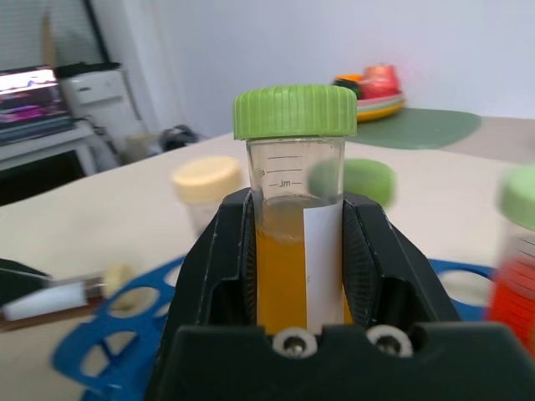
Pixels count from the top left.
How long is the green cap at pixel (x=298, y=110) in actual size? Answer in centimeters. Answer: close to 3.0 cm
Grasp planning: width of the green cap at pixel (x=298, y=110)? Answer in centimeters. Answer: Approximately 1.2 cm.
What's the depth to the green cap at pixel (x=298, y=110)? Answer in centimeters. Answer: I'd estimate 7.5 cm.
